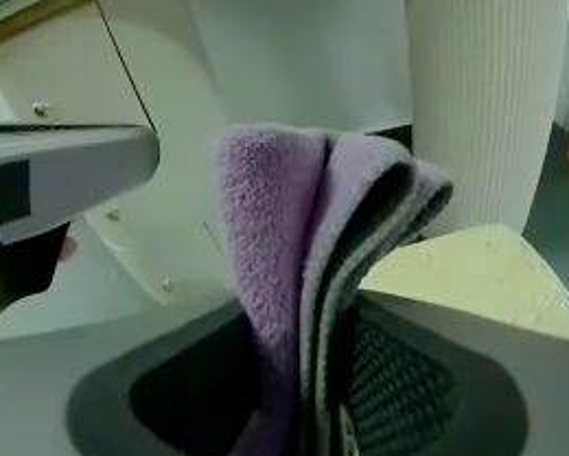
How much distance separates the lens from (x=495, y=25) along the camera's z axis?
348 mm

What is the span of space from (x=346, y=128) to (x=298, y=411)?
1.00 meters

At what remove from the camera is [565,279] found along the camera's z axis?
63.8 cm

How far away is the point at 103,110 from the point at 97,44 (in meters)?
0.10

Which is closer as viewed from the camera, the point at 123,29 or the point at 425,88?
the point at 123,29

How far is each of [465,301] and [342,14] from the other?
0.79m

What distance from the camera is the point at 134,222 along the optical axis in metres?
0.60

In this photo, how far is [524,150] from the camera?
0.50 meters

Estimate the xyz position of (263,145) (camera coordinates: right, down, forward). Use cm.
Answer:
(-0.6, -2.3, 9.0)

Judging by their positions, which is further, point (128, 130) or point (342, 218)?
point (128, 130)

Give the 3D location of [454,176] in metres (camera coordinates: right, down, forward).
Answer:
(0.328, -0.086, 0.595)

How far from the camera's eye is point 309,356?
94 millimetres

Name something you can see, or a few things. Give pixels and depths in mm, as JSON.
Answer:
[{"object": "seat", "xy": [491, 277], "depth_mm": 271}, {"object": "ribbed white pillar", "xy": [482, 38], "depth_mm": 371}, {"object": "cloth", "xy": [296, 259], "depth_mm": 92}]

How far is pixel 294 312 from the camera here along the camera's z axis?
0.09m

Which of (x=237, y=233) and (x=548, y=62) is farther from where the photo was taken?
(x=548, y=62)

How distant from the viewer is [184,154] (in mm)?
568

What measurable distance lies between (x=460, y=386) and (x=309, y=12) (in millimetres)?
903

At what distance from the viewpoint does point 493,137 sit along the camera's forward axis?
0.49 meters
